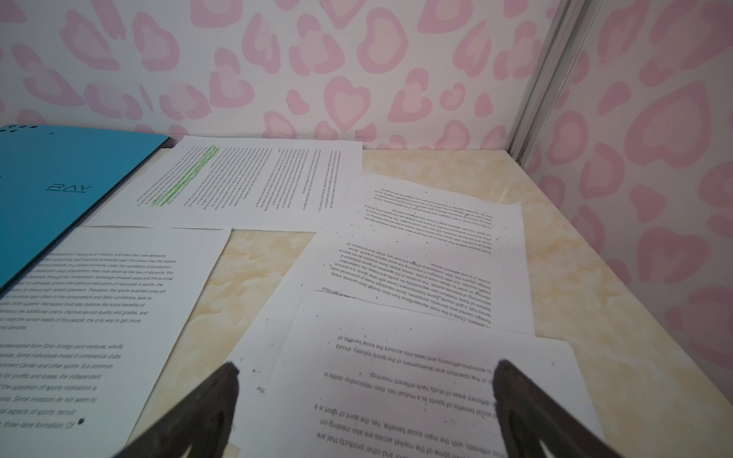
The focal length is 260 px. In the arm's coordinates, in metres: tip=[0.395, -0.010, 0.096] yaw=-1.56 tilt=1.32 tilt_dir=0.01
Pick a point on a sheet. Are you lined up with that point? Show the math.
Sheet: pixel (95, 313)
Where the gripper would land if lowered vertically: (360, 439)
Gap right in the picture ≈ -0.210 m
Gap up in the picture ≈ 0.076 m
Picture right, in the arm's axes = (cos(yaw), sin(yaw)) = (cos(-1.56), sin(-1.56)) = (0.011, -1.000)
Picture up, in the arm's axes = (-sin(yaw), cos(yaw)) = (1.000, 0.011)
Move = gap right · picture right + gap up · picture up = -0.210 · (0.011, -1.000) + 0.076 · (1.000, 0.011) = (0.074, 0.211) m
Goal = tip + move = (0.395, -0.010) + (0.074, 0.211) = (0.469, 0.201) m
Length of the move = √(0.074² + 0.211²) = 0.224 m
Lined up (within 0.02 m)? 0.224 ≥ 0.02, so no
